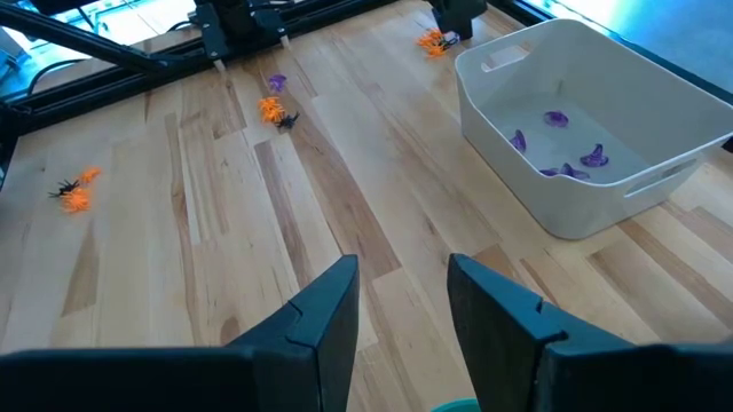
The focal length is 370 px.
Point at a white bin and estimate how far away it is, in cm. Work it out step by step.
Pixel: (635, 109)
Endpoints: (509, 34), (667, 197)
Apparent size = √((667 − 509)² + (197 − 34)²) = 227 px
Physical size ≈ 20.4 cm
Depth = focal length × physical size ÷ apparent size = 370 × 20.4 ÷ 227 = 33.3 cm
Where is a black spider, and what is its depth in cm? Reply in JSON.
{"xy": [67, 187], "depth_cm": 44.9}
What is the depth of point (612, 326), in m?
0.266
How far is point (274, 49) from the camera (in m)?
0.580
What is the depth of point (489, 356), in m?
0.077
